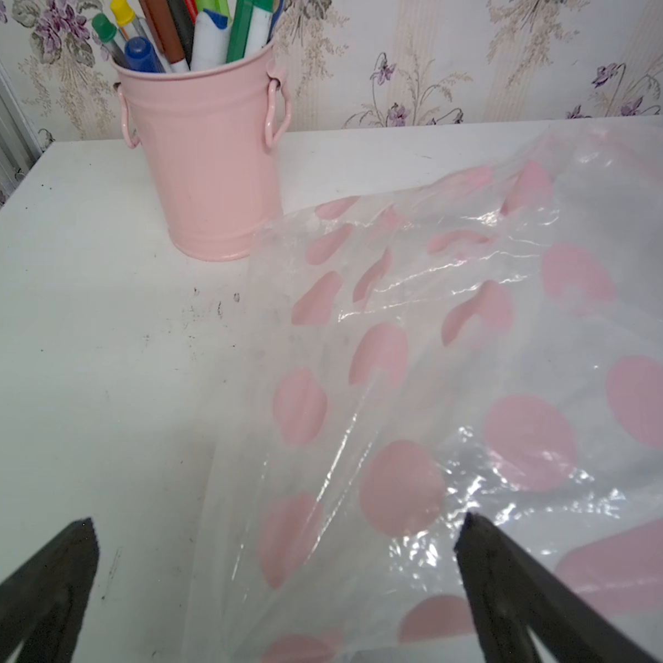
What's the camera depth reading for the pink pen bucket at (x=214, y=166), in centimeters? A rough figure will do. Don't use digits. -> twenty-two centimetres
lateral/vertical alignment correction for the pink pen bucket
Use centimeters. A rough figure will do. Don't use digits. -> left: four centimetres / up: seven centimetres
